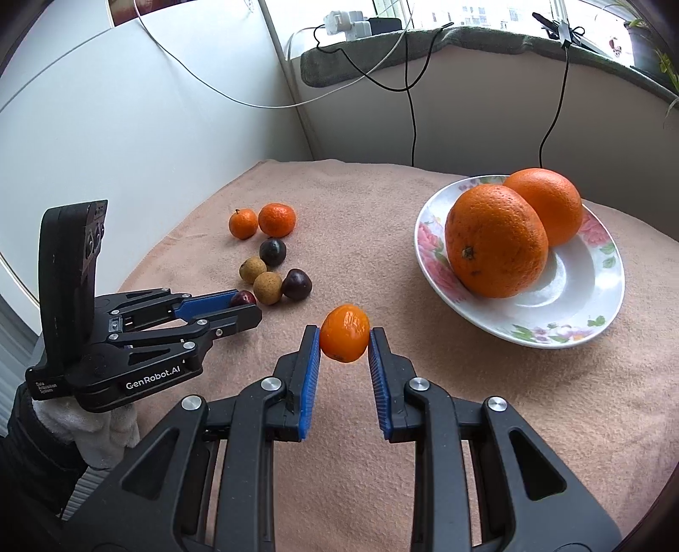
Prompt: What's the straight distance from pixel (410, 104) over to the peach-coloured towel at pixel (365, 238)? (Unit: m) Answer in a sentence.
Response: My estimate is 0.290 meters.

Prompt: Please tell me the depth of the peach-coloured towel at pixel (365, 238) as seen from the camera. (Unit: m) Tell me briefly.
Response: About 0.240 meters from the camera.

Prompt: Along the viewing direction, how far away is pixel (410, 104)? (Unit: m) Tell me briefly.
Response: Depth: 0.364 meters.

